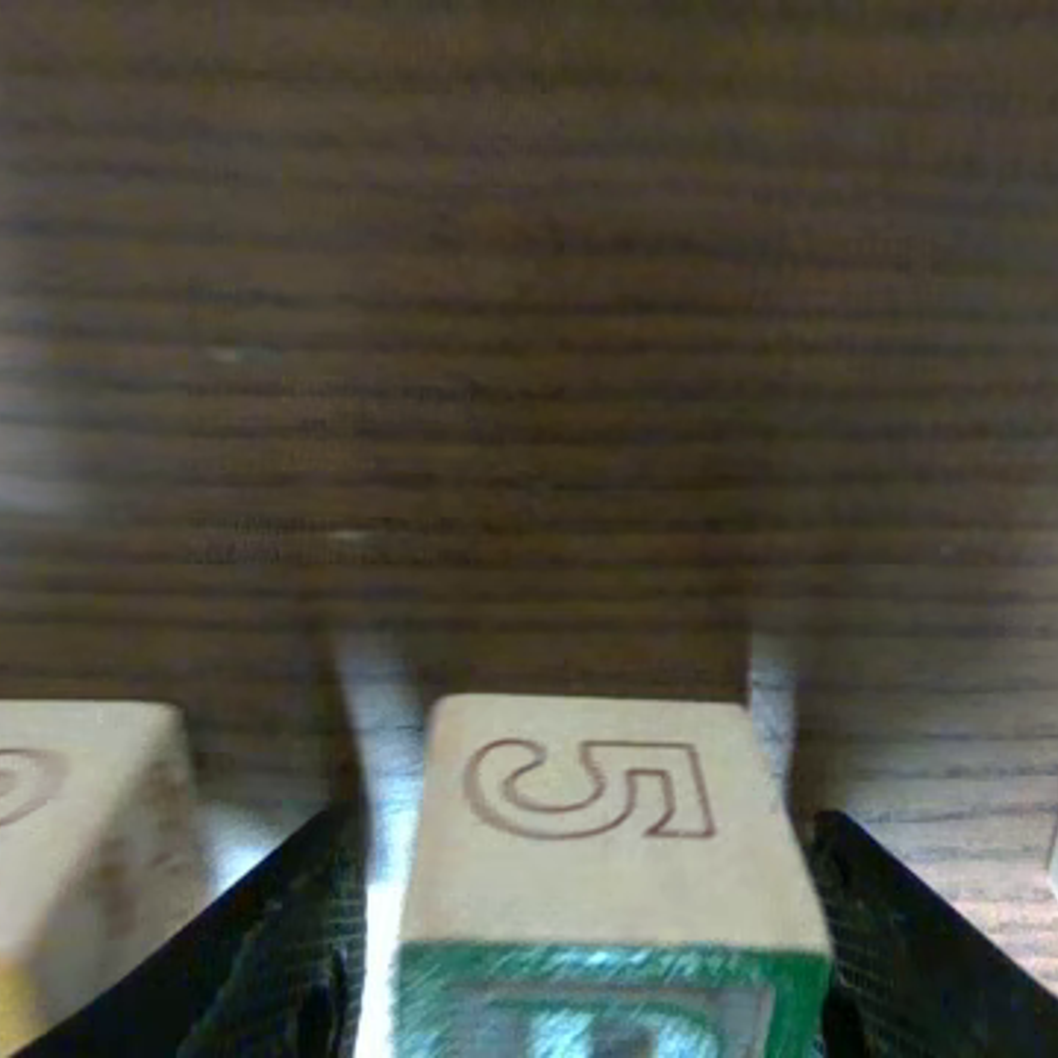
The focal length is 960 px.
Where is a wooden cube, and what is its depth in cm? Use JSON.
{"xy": [612, 924], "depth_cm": 6.5}
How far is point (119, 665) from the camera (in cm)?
8.7
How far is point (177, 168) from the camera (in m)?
0.071
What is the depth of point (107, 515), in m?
0.081
